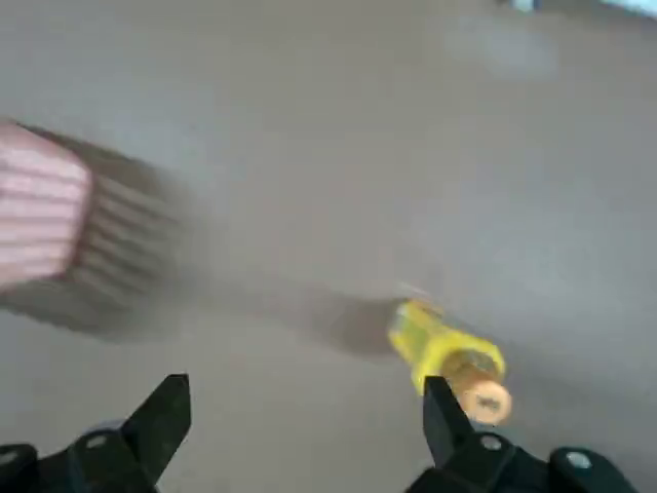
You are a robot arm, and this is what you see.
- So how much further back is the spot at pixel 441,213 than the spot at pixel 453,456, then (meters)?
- Around 0.381 m deeper.
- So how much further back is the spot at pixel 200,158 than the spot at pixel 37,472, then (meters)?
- Around 0.382 m deeper.
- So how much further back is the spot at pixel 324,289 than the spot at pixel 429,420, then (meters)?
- Around 0.348 m deeper.
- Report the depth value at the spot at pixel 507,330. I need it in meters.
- That's 0.480 m.
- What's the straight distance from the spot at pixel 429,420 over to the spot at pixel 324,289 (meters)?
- I'd say 0.350 m.
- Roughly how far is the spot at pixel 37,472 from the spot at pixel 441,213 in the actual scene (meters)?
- roughly 0.444 m
